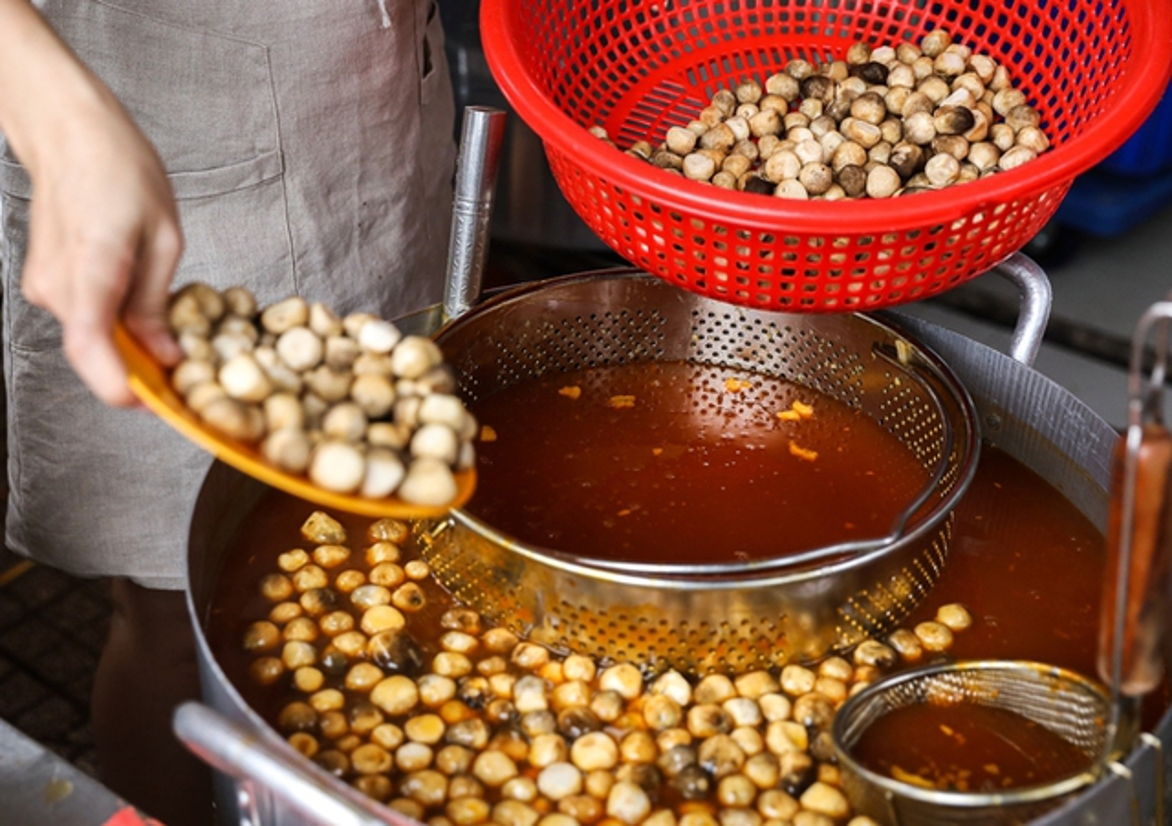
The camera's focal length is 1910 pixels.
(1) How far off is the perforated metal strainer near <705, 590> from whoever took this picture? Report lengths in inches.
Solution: 38.2 inches
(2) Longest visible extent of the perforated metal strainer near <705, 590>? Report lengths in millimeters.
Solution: 290 millimeters
